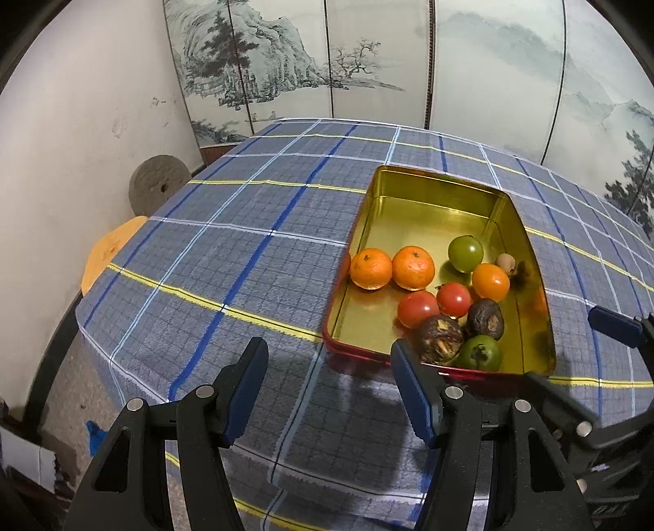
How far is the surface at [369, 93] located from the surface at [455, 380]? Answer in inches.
42.6 inches
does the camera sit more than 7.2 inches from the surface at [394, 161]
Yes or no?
yes
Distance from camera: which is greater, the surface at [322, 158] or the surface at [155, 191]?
the surface at [155, 191]
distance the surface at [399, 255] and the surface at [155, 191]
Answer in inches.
61.4 inches
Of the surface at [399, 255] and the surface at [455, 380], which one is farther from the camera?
the surface at [399, 255]
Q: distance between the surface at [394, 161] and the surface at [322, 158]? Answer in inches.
5.0 inches
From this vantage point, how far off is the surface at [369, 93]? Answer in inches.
32.7 inches
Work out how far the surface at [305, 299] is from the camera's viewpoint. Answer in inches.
9.0 inches
